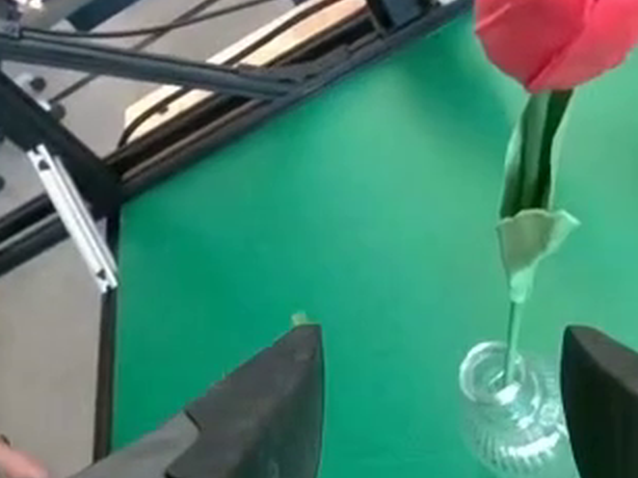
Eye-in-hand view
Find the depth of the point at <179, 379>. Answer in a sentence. The point at <179, 379> has a depth from the camera of 22.0 in.
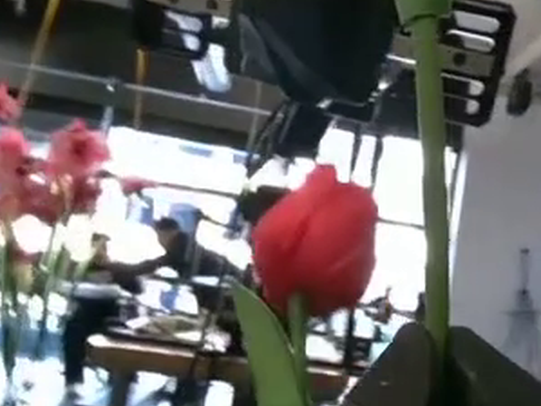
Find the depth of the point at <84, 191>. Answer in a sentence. The point at <84, 191> has a depth from the camera of 18.1 in.
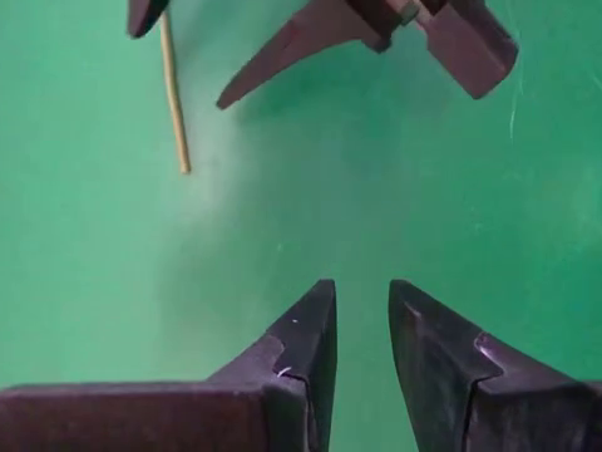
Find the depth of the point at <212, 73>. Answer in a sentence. The point at <212, 73> has a depth from the camera of 8.6 in.
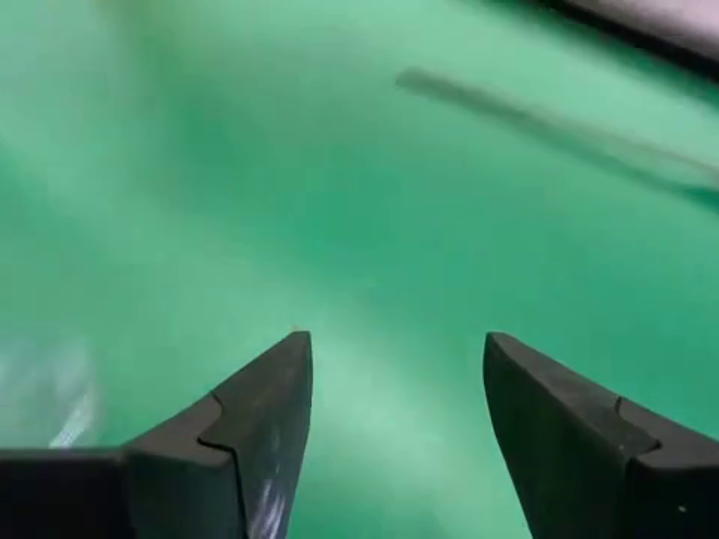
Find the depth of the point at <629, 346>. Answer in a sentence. The point at <629, 346> has a depth from the camera of 9.0 in.
